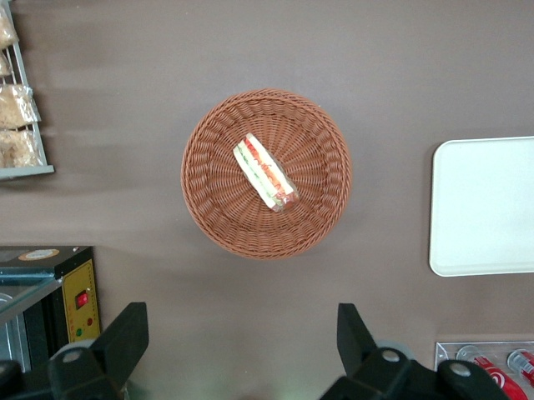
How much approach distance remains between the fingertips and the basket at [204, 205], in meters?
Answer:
0.432 meters forward.
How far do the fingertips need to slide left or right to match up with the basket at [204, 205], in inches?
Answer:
That's 4.1 inches left.
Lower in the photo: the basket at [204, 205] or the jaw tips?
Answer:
The jaw tips are lower in the photo.
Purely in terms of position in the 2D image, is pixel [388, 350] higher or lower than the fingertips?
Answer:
Pixel [388, 350] is lower in the 2D image.
